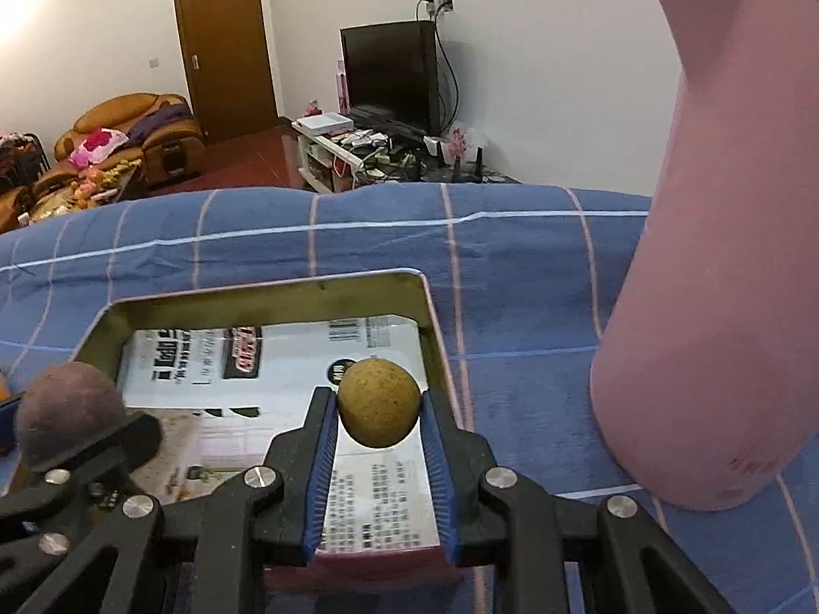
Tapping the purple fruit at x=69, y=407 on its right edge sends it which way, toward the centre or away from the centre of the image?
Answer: Away from the centre.
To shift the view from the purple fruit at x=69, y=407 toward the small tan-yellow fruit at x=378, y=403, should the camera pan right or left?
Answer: Right.
